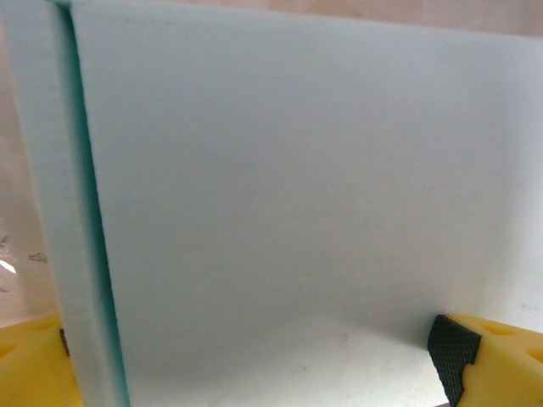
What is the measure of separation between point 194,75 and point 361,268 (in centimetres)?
5.8

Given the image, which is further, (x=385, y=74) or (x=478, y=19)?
(x=478, y=19)

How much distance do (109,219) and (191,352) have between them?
0.113ft

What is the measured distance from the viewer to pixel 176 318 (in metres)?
0.070

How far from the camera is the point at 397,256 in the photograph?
84mm

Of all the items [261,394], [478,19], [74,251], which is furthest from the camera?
[478,19]

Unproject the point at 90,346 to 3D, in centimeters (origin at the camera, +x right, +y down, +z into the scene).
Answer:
(-3.7, 2.9, 6.9)

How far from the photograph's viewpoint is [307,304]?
0.080 meters

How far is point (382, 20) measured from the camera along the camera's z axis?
9.9 cm

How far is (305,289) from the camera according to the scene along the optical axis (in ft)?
0.259

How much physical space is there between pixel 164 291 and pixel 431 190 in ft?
0.216

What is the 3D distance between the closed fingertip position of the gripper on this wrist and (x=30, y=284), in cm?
6.9

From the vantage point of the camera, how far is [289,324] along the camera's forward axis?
0.079m

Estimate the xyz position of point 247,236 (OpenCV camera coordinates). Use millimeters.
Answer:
(-4, 7, 72)

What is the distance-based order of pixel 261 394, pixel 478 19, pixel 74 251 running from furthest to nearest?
pixel 478 19 → pixel 261 394 → pixel 74 251

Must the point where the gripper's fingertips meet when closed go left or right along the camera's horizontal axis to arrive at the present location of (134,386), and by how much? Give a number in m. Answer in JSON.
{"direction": "left", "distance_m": 0.030}

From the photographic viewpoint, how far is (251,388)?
0.082 m

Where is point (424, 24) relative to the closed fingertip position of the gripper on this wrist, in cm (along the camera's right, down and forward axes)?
(4.9, -9.1, 1.0)

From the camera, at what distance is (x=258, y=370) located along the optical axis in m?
0.080

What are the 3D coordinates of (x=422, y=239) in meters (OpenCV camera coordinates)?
(0.040, 0.008, 0.084)

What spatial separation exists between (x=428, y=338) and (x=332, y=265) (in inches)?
1.74

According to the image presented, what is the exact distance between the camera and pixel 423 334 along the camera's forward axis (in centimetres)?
9.6

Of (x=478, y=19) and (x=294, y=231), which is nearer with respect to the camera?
(x=294, y=231)

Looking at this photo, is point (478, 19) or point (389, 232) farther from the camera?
point (478, 19)
